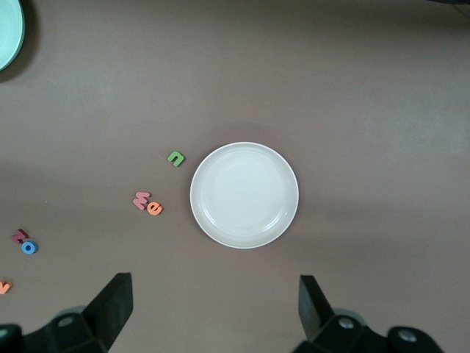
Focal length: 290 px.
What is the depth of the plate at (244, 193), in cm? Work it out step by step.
Physical span: about 19.8 cm
Edges: (190, 195), (298, 195)
Apparent span = 298 - 190 = 108 px
Distance from the camera = focal length * physical span / apparent span = 290 * 19.8 / 108 = 53.2 cm
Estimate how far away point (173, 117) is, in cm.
52.3
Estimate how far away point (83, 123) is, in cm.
52.4
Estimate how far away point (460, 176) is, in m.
0.540
